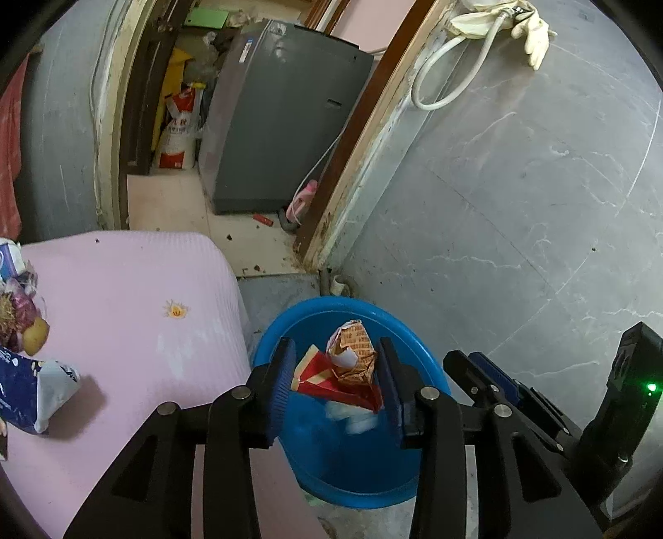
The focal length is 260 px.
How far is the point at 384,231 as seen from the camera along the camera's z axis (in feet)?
2.745

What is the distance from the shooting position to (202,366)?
12.5 cm

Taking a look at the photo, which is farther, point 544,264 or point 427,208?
point 427,208

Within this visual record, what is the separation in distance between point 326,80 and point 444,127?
0.505 meters

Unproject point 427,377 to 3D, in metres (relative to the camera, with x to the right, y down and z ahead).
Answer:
(0.138, 0.144, 0.334)

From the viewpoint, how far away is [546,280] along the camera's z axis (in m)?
0.421

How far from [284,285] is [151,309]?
77.7cm

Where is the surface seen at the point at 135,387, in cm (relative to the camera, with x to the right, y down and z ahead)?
(-10.5, 5.7, 9.5)

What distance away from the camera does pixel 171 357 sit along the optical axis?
11.8 centimetres

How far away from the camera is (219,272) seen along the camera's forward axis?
0.193 metres

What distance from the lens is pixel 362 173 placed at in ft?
2.441

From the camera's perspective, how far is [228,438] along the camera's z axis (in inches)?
2.22

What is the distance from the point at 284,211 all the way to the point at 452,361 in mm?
1133

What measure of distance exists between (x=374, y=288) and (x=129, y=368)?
0.830 meters

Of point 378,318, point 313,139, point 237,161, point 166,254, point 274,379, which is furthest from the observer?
point 313,139

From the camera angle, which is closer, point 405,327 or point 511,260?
point 405,327

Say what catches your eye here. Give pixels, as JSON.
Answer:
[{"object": "blue basin", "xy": [286, 332]}, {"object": "small potato", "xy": [35, 336]}]

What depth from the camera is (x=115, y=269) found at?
13.7 cm
